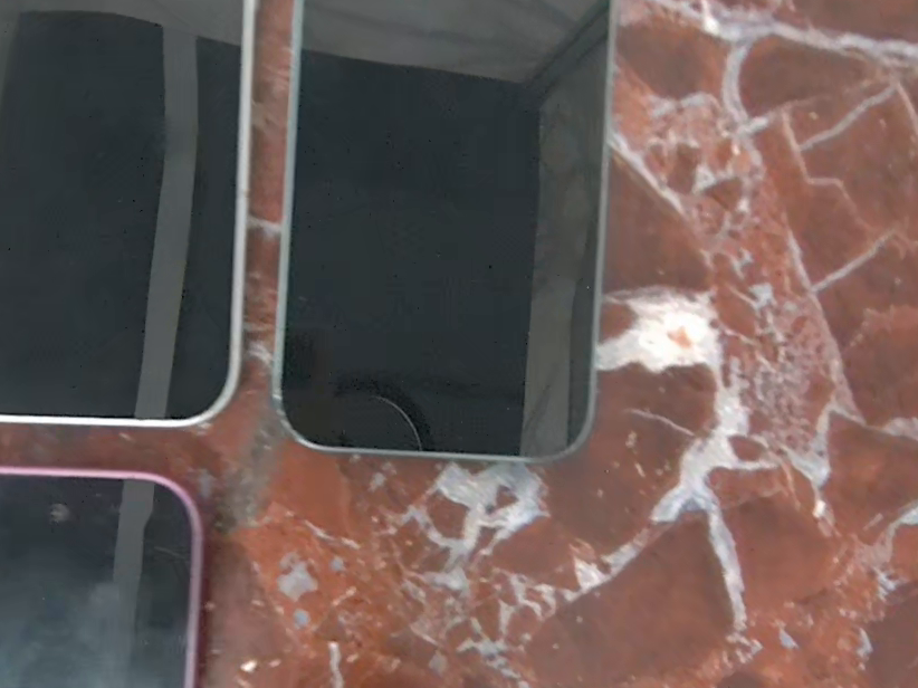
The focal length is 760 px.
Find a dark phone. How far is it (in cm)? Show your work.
Location: (448, 160)
Opposite edges: (295, 87), (607, 105)
Size in pixels = sqrt((607 - 295)**2 + (105 - 87)**2) = 313 px
True size ~ 7.0 cm
Distance = focal length * true size / size in pixels = 760 * 7.0 / 313 = 17.0 cm
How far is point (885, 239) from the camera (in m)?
0.191
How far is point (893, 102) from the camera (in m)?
0.193
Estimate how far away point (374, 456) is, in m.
0.171
